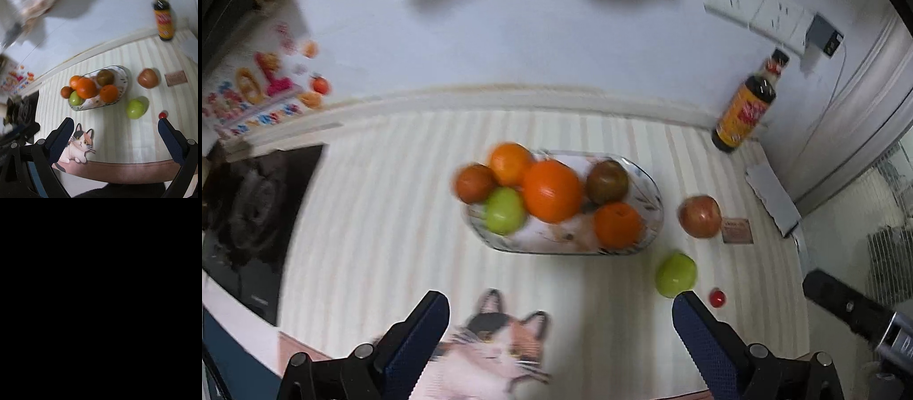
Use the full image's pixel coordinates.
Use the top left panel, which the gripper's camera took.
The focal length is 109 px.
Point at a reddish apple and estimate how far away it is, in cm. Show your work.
Location: (147, 78)
Edges: (140, 72), (156, 86)
Apparent span = √((156 − 140)² + (86 − 72)²) = 21 px
Real span ≈ 6.5 cm
Depth = focal length × real span / apparent span = 109 × 6.5 / 21 = 33.7 cm
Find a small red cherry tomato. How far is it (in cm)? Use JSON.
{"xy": [162, 115], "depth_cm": 29.0}
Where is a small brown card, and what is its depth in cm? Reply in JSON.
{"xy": [176, 78], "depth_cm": 32.4}
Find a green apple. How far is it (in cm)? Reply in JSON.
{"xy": [135, 109], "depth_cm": 29.9}
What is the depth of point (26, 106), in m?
0.642
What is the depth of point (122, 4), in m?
0.304
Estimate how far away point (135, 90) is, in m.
0.372
